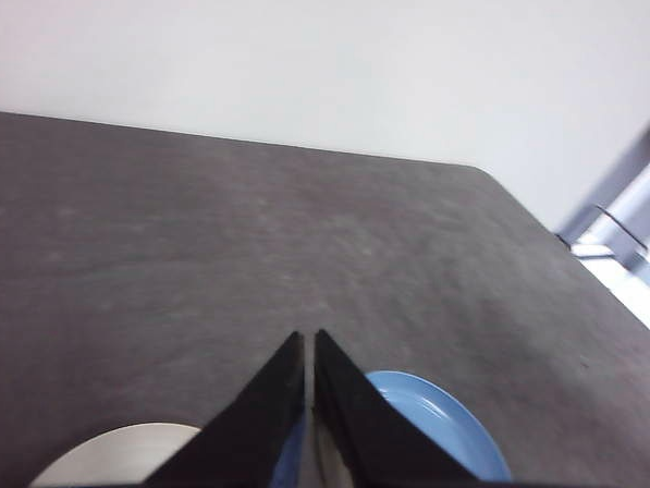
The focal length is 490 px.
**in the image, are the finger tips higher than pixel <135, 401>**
Yes.

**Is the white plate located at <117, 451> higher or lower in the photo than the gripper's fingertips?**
The white plate located at <117, 451> is lower in the photo.

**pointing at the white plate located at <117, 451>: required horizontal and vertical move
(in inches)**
Shift 5.9 in left and 8.9 in down.

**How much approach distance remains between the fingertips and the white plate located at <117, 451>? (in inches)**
Around 7.6 in to go.

